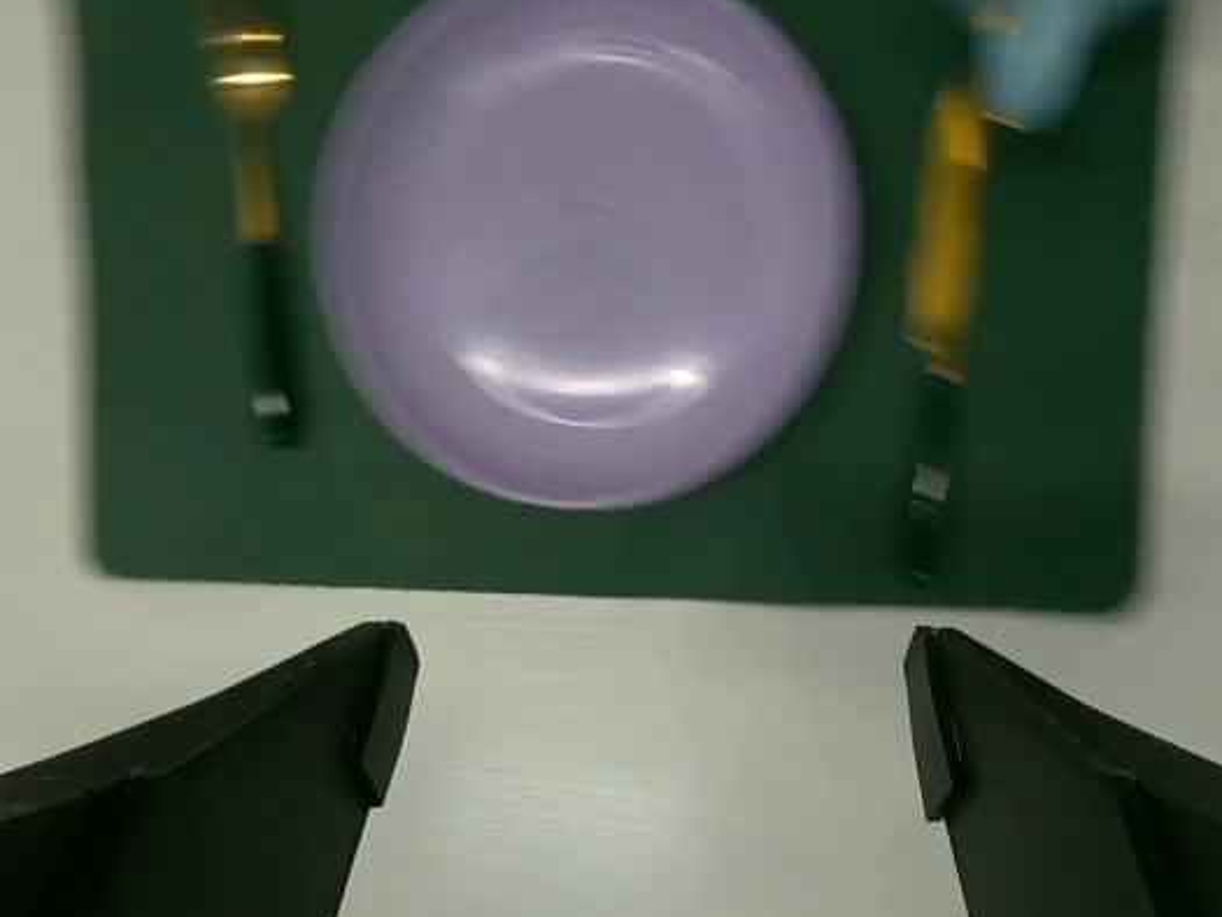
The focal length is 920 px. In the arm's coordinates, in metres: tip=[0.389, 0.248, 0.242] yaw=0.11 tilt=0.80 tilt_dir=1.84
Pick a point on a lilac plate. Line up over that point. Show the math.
Lilac plate: at (585, 205)
Where the gripper would land: (766, 533)
Gap right in the picture ≈ -0.070 m
Gap up in the picture ≈ 0.126 m
Picture right, in the arm's axes = (cos(yaw), sin(yaw)) = (cos(0.11), sin(0.11)) = (0.994, 0.110)
Picture up, in the arm's axes = (-sin(yaw), cos(yaw)) = (-0.110, 0.994)
Move = gap right × picture right + gap up × picture up = -0.070 × (0.994, 0.110) + 0.126 × (-0.110, 0.994) = (-0.083, 0.118) m
New position = tip + move = (0.389, 0.248) + (-0.083, 0.118) = (0.306, 0.366) m
Distance to move = √((-0.083)² + 0.118²) = 0.144 m
Already lined up (within 0.02 m)? 0.144 ≥ 0.02, so no
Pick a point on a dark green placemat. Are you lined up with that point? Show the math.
Dark green placemat: at (196, 501)
Where the gripper would land: (766, 533)
Gap right in the picture ≈ -0.244 m
Gap up in the picture ≈ 0.010 m
Picture right, in the arm's axes = (cos(yaw), sin(yaw)) = (cos(0.11), sin(0.11)) = (0.994, 0.110)
Picture up, in the arm's axes = (-sin(yaw), cos(yaw)) = (-0.110, 0.994)
Move = gap right × picture right + gap up × picture up = -0.244 × (0.994, 0.110) + 0.010 × (-0.110, 0.994) = (-0.244, -0.017) m
New position = tip + move = (0.389, 0.248) + (-0.244, -0.017) = (0.145, 0.231) m
Distance to move = √((-0.244)² + (-0.017)²) = 0.245 m
Lined up (within 0.02 m)? 0.245 ≥ 0.02, so no
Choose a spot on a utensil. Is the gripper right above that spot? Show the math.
Utensil: at (247, 82)
Where the gripper would land: (766, 533)
Gap right in the picture ≈ -0.210 m
Gap up in the picture ≈ 0.181 m
Picture right, in the arm's axes = (cos(yaw), sin(yaw)) = (cos(0.11), sin(0.11)) = (0.994, 0.110)
Picture up, in the arm's axes = (-sin(yaw), cos(yaw)) = (-0.110, 0.994)
Move = gap right × picture right + gap up × picture up = -0.210 × (0.994, 0.110) + 0.181 × (-0.110, 0.994) = (-0.229, 0.157) m
New position = tip + move = (0.389, 0.248) + (-0.229, 0.157) = (0.160, 0.405) m
Distance to move = √((-0.229)² + 0.157²) = 0.278 m
Lined up (within 0.02 m)? 0.278 ≥ 0.02, so no
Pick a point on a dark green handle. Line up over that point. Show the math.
Dark green handle: at (275, 350)
Where the gripper would land: (766, 533)
Gap right in the picture ≈ -0.204 m
Gap up in the picture ≈ 0.074 m
Picture right, in the arm's axes = (cos(yaw), sin(yaw)) = (cos(0.11), sin(0.11)) = (0.994, 0.110)
Picture up, in the arm's axes = (-sin(yaw), cos(yaw)) = (-0.110, 0.994)
Move = gap right × picture right + gap up × picture up = -0.204 × (0.994, 0.110) + 0.074 × (-0.110, 0.994) = (-0.211, 0.051) m
New position = tip + move = (0.389, 0.248) + (-0.211, 0.051) = (0.178, 0.299) m
Distance to move = √((-0.211)² + 0.051²) = 0.217 m
Already lined up (within 0.02 m)? 0.217 ≥ 0.02, so no
